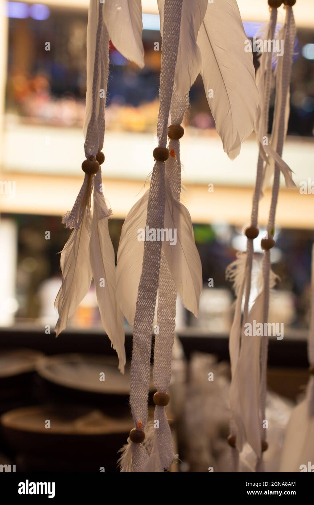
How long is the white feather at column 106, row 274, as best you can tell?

roughly 11.3 centimeters

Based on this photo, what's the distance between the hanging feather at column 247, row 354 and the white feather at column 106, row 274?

roughly 11.5 centimeters

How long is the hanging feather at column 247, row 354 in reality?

roughly 12.7 centimeters

